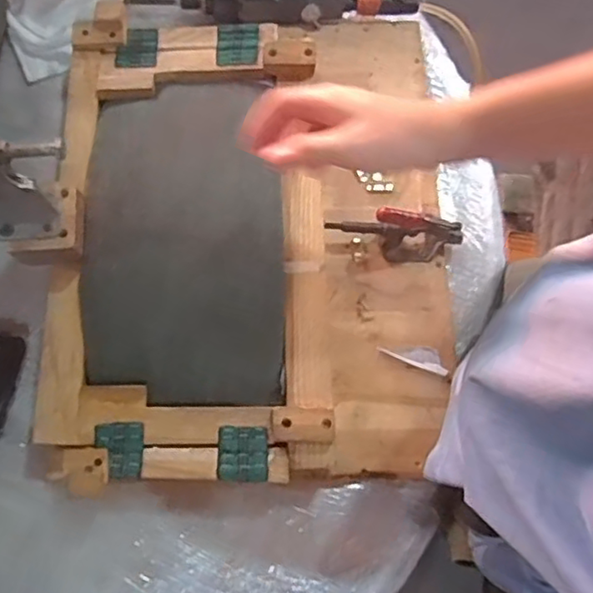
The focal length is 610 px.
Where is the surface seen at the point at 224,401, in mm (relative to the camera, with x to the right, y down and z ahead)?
(-73, 102, 598)

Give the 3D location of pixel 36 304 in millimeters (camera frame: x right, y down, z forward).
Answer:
(-294, 9, 658)

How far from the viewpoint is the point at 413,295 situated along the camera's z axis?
68.6 centimetres

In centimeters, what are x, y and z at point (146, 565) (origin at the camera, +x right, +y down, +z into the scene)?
(-15.5, 27.2, 61.6)

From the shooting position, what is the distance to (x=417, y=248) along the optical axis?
694 millimetres

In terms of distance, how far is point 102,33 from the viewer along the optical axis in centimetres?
67.8

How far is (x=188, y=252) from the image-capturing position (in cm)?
62.6

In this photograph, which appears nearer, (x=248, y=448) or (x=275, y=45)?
(x=248, y=448)

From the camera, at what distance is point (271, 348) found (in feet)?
2.022

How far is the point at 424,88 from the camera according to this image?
29.51 inches

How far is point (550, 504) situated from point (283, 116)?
0.326 metres

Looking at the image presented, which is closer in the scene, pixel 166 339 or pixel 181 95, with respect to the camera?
pixel 166 339

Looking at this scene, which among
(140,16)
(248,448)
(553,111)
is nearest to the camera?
(553,111)

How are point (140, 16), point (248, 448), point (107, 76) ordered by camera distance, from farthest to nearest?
1. point (140, 16)
2. point (107, 76)
3. point (248, 448)

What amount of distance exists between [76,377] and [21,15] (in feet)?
1.582

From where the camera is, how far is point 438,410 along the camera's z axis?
657 millimetres

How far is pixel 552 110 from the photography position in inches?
16.80

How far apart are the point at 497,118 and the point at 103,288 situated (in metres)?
0.388

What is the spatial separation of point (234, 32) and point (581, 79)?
0.419 m

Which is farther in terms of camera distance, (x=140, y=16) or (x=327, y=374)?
(x=140, y=16)

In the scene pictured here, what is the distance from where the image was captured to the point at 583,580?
1.283 feet

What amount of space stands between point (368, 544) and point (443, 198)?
1.265 ft

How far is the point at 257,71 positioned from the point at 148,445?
16.54 inches
